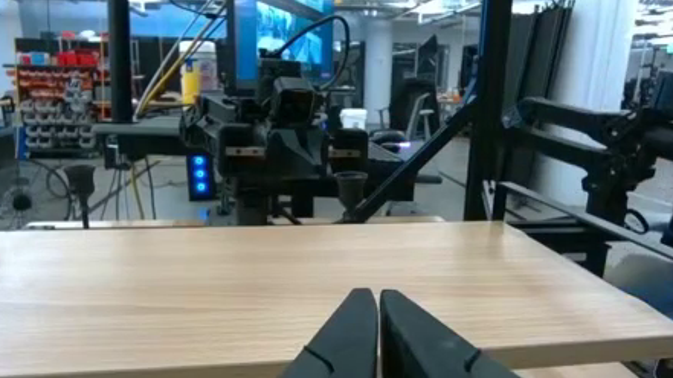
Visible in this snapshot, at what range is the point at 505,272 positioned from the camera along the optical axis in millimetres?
377

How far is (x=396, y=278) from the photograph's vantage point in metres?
0.361

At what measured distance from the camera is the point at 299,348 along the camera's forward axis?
257 mm

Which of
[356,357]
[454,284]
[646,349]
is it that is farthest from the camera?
[454,284]

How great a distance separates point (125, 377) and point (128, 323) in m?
0.049

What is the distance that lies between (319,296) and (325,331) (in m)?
0.246

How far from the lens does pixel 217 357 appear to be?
24.6cm

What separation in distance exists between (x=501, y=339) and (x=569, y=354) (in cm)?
3.6

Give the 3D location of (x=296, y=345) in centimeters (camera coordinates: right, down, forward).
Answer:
(-2.1, 8.4, 26.1)

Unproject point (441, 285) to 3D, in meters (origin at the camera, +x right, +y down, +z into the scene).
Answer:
(0.075, 0.069, 0.348)

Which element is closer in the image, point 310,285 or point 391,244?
point 310,285

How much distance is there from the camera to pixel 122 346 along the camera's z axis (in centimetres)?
25.0

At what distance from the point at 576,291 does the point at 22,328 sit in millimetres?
351

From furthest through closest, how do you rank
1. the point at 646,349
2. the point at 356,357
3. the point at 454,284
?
the point at 454,284, the point at 646,349, the point at 356,357

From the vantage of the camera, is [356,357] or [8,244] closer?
[356,357]

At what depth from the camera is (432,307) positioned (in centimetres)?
31.3

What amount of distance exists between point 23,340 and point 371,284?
8.33 inches

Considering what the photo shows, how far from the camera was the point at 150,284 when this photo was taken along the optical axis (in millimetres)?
327

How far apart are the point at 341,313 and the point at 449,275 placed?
0.959ft

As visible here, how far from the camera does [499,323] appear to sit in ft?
0.971

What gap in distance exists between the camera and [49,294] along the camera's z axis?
0.996 ft

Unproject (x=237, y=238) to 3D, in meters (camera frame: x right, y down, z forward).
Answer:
(-0.087, 0.044, 0.433)

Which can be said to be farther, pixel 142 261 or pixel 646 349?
pixel 142 261
